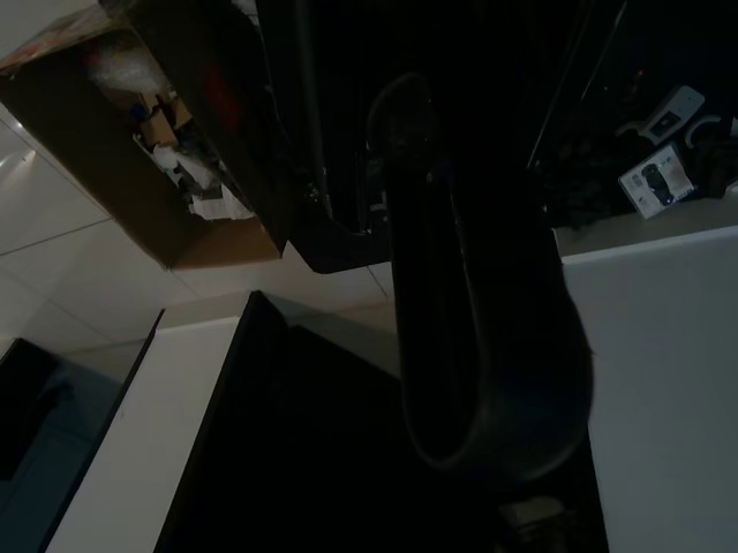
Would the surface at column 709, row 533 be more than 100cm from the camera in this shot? nope
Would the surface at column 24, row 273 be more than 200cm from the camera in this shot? nope
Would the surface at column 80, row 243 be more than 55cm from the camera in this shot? yep
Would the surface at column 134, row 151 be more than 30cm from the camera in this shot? yep
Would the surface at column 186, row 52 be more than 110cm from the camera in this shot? nope
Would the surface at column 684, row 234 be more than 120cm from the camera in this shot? nope
